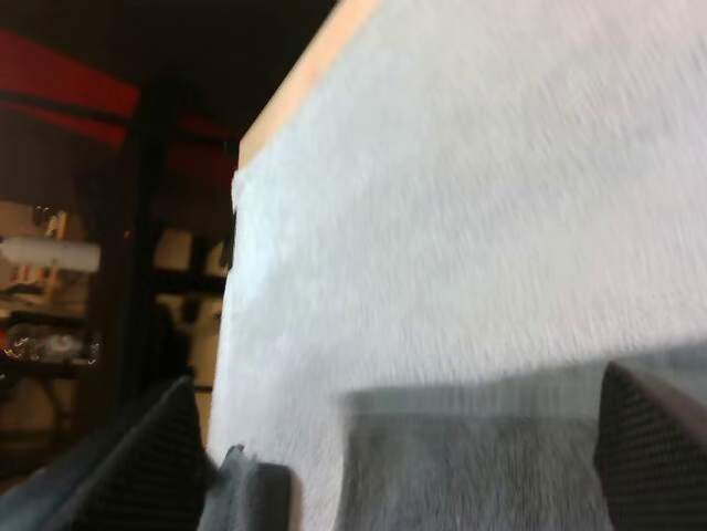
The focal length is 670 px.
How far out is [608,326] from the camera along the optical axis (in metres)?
0.24

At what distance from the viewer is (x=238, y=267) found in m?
0.65

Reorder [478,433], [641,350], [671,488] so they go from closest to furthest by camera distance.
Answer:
[671,488], [641,350], [478,433]

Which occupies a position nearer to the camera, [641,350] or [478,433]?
[641,350]

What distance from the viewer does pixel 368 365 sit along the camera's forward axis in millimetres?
389

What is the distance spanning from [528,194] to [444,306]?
0.07 meters

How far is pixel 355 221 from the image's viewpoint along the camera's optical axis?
434 mm

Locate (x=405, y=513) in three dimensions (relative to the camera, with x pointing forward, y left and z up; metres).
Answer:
(0.331, -0.022, -0.117)

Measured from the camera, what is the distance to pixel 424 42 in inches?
15.20

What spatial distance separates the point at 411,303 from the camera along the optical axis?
0.36m

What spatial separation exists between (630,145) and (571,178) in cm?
2.9

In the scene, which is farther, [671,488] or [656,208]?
[656,208]

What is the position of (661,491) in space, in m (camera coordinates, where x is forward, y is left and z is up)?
(0.137, -0.060, -0.044)

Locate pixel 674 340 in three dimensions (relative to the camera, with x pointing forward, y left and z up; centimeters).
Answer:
(21.5, -9.9, -2.0)

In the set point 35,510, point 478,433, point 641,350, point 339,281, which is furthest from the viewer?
point 339,281

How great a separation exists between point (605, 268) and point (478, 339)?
0.08 metres

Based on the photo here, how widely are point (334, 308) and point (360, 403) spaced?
0.251ft

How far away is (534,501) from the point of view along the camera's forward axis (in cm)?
25.8

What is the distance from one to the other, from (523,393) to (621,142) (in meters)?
0.10

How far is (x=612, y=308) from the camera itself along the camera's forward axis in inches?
9.39

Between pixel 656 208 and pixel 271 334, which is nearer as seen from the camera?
pixel 656 208

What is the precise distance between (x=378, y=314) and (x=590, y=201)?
0.530 feet

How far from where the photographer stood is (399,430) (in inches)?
13.72
